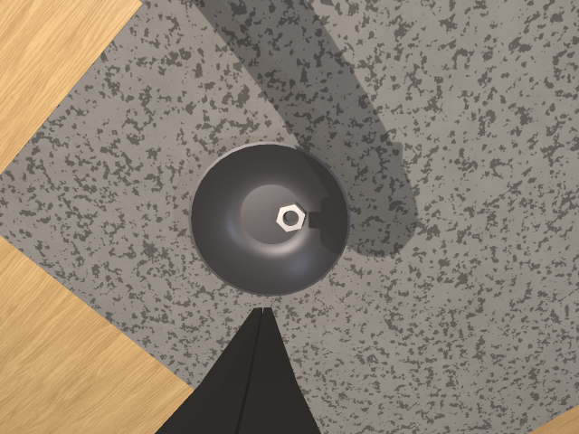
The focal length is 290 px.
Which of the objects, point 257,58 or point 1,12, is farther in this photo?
point 1,12

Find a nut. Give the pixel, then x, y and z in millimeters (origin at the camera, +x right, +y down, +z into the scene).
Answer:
(293, 223), at (5, 9, 367)

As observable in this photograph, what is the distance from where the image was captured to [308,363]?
0.443 meters

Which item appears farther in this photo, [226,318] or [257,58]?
[226,318]

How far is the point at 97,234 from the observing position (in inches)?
15.13

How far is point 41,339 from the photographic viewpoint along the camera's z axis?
124.3 centimetres

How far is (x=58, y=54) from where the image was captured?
0.944m

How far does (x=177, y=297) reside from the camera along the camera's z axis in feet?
1.348

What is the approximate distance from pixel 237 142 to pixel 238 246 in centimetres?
13.3

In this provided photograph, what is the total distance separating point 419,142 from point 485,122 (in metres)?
0.081

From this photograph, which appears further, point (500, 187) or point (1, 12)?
point (1, 12)

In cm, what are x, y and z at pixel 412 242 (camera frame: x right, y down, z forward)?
(16.7, 3.5, 39.0)

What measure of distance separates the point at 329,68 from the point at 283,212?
0.176 metres

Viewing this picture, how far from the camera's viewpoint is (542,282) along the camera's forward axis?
40.8 cm

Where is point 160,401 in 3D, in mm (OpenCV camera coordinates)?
(-601, 863, 1339)

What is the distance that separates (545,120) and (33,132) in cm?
139.3

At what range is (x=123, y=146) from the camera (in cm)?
35.3

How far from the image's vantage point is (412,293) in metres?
0.411

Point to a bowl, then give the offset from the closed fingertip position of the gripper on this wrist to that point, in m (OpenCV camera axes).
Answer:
[251, 212], offset (-0.040, -0.042, 0.265)
